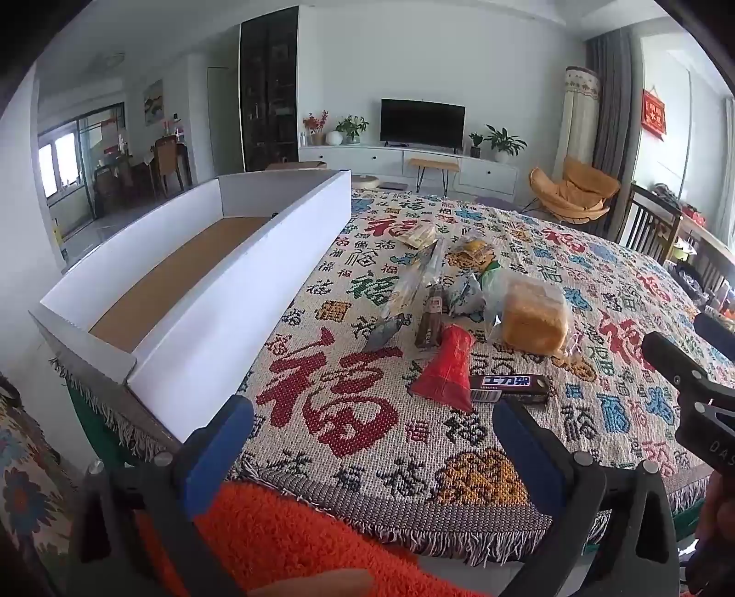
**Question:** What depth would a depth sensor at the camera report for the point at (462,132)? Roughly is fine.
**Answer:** Around 2.3 m.

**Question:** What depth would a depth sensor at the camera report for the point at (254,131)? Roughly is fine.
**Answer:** Around 2.6 m.

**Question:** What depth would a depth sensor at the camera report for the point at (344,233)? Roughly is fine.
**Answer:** Around 0.5 m.

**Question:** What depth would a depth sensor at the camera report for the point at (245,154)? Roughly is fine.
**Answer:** Around 2.8 m.

